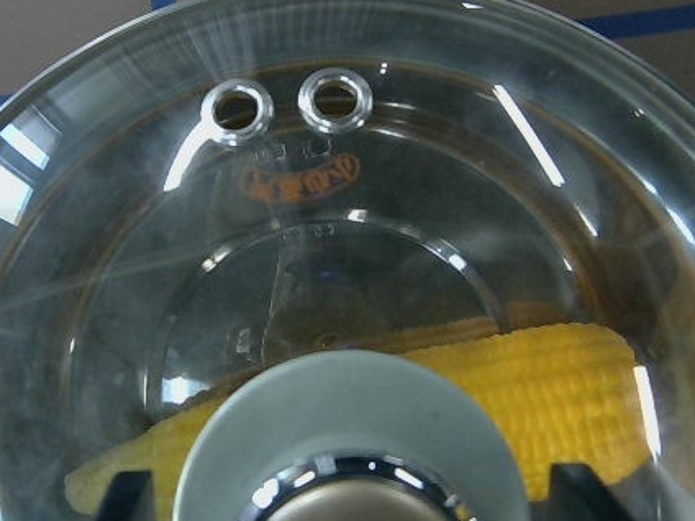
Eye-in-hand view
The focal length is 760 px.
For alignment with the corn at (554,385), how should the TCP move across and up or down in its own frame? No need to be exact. Right 6 centimetres / up 0 centimetres.
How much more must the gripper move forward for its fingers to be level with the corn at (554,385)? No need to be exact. 6 centimetres.
